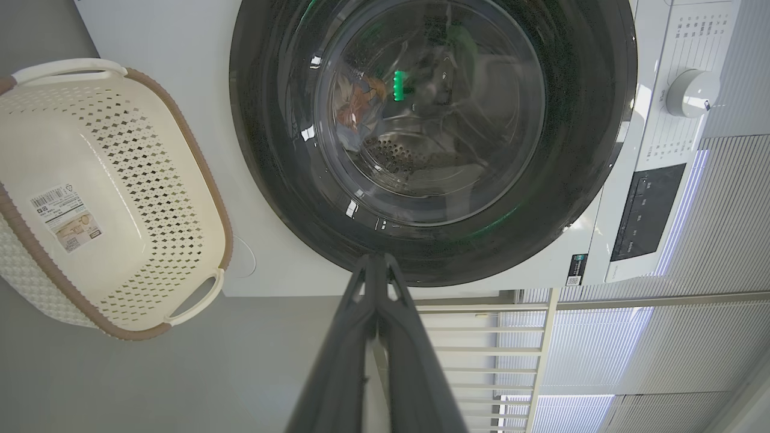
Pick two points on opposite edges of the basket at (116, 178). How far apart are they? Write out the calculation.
Real size ≈ 28.7 cm
Endpoints: (116, 63), (116, 336)
Apparent size = 336 - 63 = 273 px
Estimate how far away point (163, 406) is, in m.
0.464
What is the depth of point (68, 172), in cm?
35.9
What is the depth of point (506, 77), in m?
0.362
